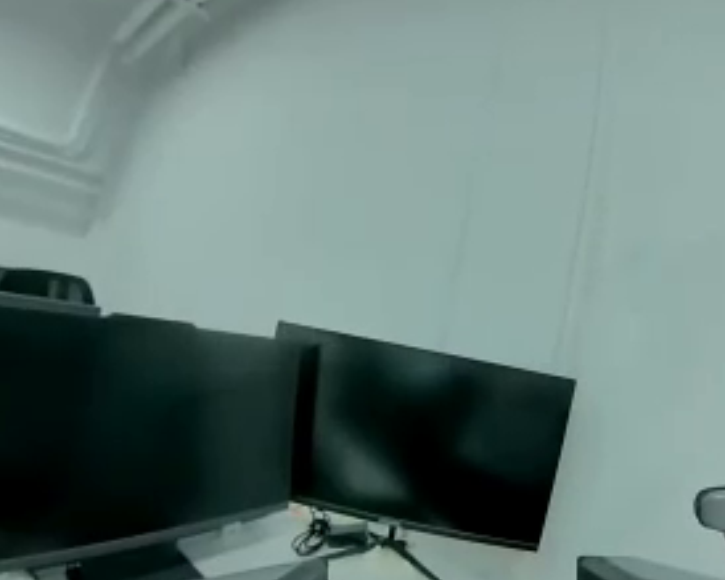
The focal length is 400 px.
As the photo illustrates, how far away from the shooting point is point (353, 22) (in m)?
1.517

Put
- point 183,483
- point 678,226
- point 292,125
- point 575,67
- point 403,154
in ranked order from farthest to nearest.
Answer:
point 292,125, point 403,154, point 575,67, point 678,226, point 183,483

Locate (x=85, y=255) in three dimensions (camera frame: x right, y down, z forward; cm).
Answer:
(-219.4, -33.2, 302.9)

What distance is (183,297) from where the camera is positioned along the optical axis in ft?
6.063

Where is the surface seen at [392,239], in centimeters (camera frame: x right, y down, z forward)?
(8.1, -13.9, 110.5)

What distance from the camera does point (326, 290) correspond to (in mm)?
1232

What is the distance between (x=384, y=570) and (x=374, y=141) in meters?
1.170

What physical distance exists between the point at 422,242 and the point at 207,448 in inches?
27.66

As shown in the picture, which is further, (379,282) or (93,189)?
(93,189)

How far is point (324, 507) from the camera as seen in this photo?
2.461 feet

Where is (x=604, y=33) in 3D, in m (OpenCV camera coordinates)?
(0.569, -0.686, 0.838)

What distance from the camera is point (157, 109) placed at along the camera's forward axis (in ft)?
9.322

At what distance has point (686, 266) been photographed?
2.011ft

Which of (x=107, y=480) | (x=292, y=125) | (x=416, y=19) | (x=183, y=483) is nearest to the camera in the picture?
(x=107, y=480)

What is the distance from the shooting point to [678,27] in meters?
0.716

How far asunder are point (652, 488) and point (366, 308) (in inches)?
32.52

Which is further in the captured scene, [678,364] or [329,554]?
[329,554]

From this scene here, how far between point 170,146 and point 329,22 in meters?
1.286

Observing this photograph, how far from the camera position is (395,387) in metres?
0.755

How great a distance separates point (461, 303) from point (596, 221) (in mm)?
357

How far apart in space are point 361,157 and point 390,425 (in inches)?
33.77

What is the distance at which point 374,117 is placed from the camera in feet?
4.190
